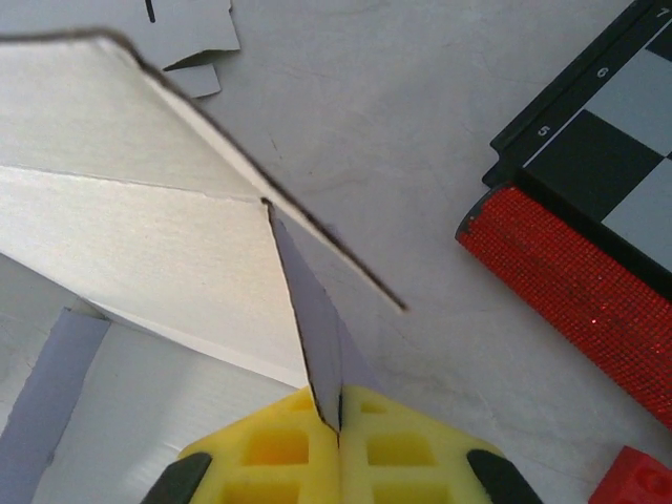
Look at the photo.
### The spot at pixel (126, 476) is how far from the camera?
roughly 9.4 inches

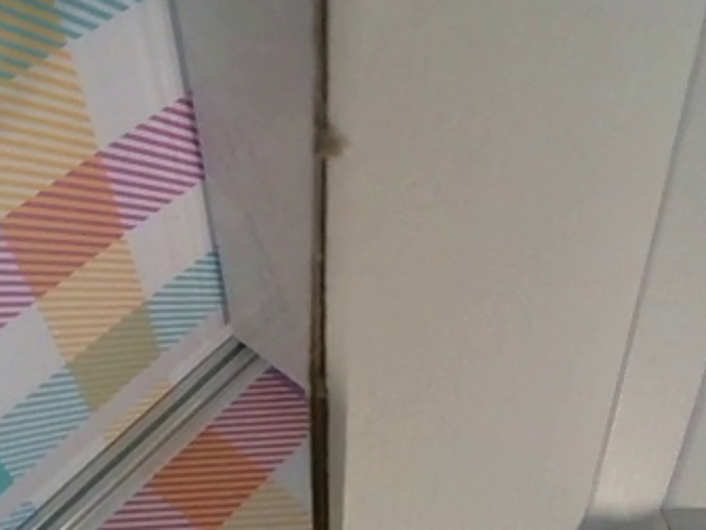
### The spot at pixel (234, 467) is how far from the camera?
roughly 31.8 inches

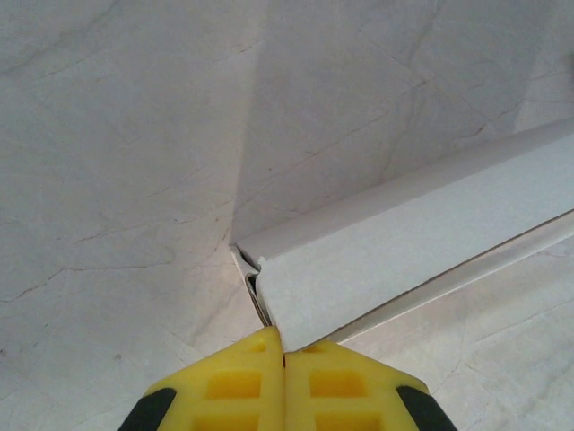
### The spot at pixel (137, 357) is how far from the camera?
roughly 8.2 inches

